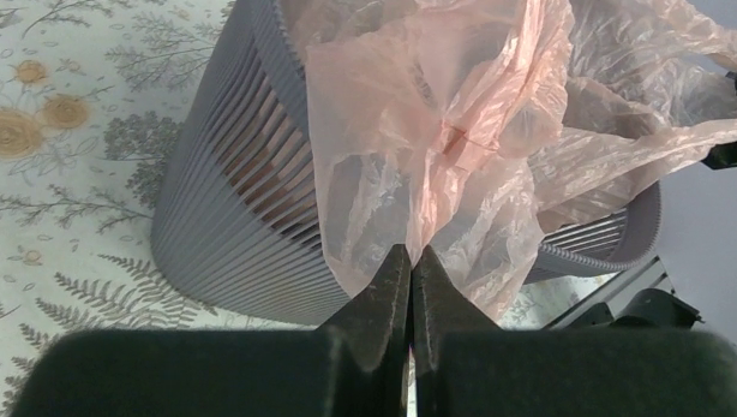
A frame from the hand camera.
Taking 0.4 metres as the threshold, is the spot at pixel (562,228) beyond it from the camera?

no

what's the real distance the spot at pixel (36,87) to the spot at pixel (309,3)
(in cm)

approximately 30.7 centimetres

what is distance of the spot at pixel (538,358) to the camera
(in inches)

approximately 1.3 inches

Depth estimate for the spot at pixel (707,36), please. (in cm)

approximately 30.4 centimetres

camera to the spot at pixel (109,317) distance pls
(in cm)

approximately 39.2 centimetres

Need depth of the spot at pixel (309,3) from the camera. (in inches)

approximately 8.4 inches

